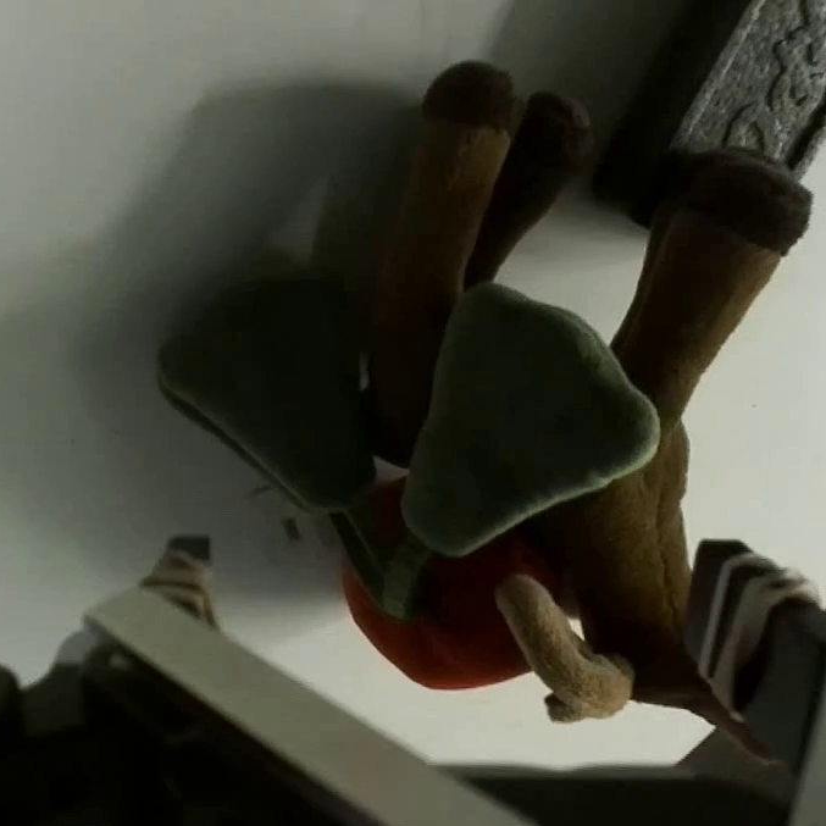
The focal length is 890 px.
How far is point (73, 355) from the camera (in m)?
0.31
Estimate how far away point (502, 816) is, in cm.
7.4
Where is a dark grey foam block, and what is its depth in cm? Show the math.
Position in the image: (765, 59)
Opposite edges: (665, 43), (821, 141)
Apparent span = √((821 − 665)² + (141 − 43)²) = 184 px
Physical span ≈ 5.7 cm
Depth = focal length × physical span / apparent span = 890 × 5.7 / 184 = 27.6 cm
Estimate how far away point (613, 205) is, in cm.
30.3
